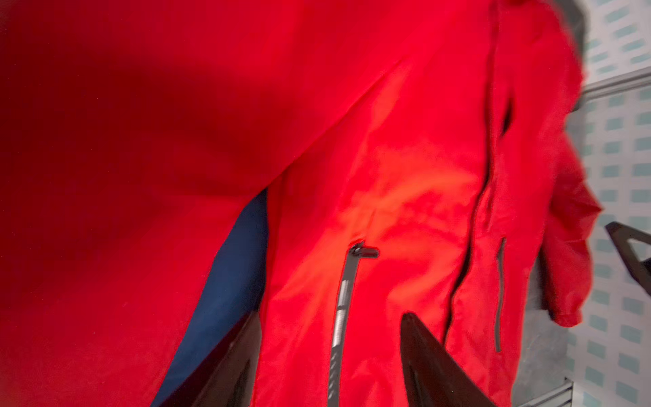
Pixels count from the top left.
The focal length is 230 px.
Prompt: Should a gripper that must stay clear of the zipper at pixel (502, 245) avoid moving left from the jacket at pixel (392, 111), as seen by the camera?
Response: no

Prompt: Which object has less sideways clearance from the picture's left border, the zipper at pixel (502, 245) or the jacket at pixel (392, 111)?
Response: the jacket

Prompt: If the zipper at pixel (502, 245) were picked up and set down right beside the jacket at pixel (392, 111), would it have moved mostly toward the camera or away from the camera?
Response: toward the camera

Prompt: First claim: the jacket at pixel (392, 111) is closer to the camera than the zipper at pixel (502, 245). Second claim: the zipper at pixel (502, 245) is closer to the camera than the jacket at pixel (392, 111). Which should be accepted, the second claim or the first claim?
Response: the first claim

